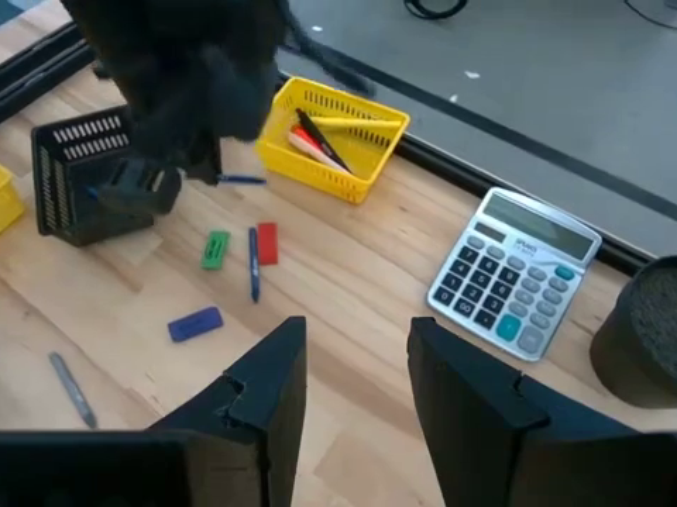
Is the green eraser @ [217, 240] to the right of the grey calculator or to the left of it, in the image? left
If the robot picked up the red eraser @ [268, 248], would it need to carry it left or right to reach the grey calculator? right
Would going 200 mm forward take the gripper's fingertips beyond the grey calculator? (Y/N) N
In the direction the gripper is pointing, would moving 900 mm take the fingertips beyond the green eraser @ [217, 240]? (Y/N) Y
